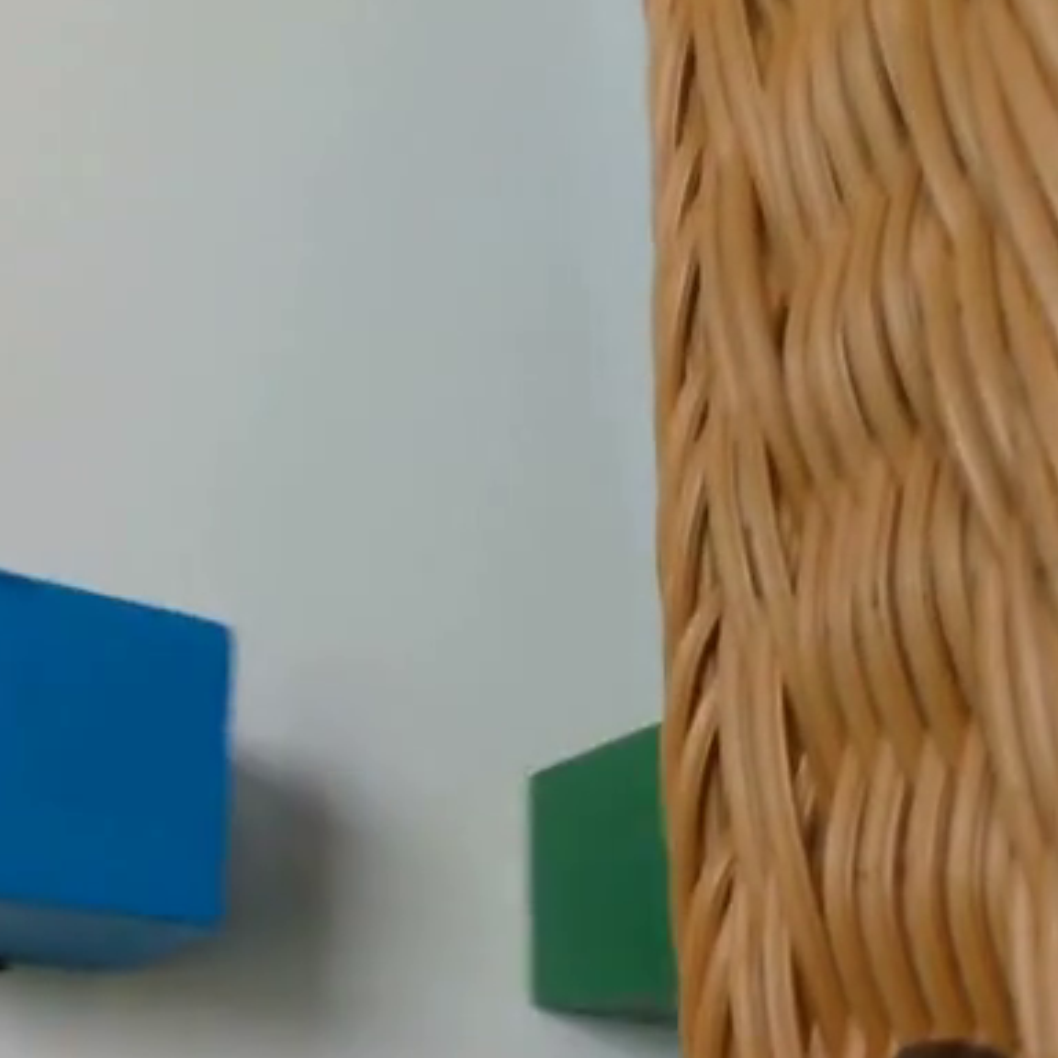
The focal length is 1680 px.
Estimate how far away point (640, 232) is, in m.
0.429
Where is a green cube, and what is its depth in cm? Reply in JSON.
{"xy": [602, 916], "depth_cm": 31.7}
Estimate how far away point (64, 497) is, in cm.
32.2
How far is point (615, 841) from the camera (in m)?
0.315
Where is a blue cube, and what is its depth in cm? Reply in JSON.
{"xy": [31, 764], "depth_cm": 24.9}
